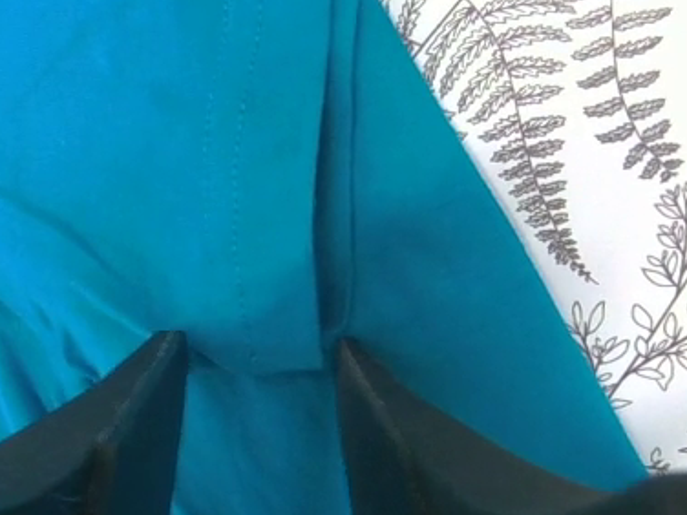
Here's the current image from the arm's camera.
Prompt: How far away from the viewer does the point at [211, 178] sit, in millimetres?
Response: 147 millimetres

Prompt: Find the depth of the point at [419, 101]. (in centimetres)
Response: 14.0 centimetres

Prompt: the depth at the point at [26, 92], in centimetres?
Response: 15.6 centimetres

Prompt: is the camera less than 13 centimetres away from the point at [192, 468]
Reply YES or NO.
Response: NO

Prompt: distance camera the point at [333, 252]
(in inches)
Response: 5.7 inches

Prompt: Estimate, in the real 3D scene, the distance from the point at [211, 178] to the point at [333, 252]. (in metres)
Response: 0.030 metres

